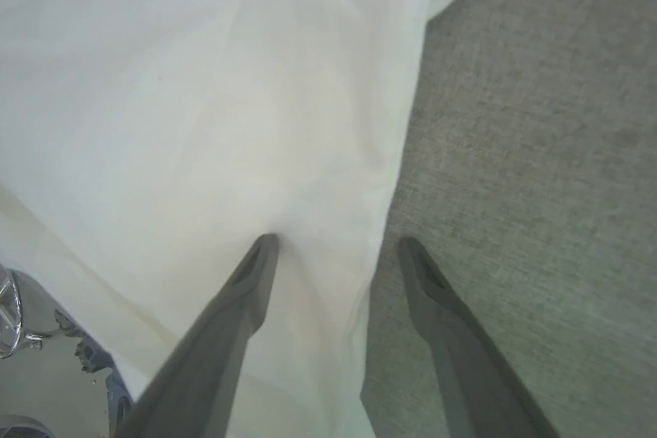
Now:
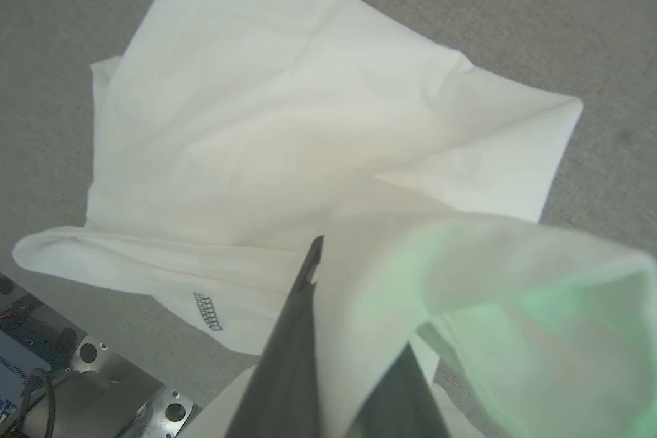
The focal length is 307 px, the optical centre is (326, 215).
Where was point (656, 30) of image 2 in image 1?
out of view
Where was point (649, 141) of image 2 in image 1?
out of view
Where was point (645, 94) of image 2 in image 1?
out of view
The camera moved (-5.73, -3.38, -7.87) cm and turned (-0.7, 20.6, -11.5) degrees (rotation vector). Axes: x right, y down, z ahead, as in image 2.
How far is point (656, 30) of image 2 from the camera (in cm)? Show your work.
Same point in image 1: out of view, so can't triangulate
Depth by eye ≈ 16.8 cm
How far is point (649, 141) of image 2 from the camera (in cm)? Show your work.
Same point in image 1: out of view, so can't triangulate
Depth by eye ≈ 16.8 cm
